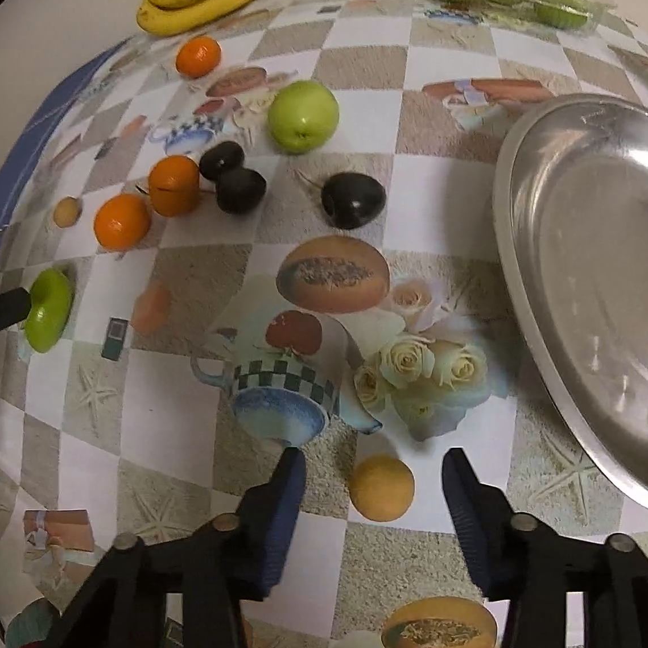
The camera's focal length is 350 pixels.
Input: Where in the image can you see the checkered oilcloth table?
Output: (429, 215)
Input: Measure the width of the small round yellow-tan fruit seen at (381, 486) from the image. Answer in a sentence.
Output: The breadth of the small round yellow-tan fruit seen at (381, 486) is about 25 millimeters.
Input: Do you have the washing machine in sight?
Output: No.
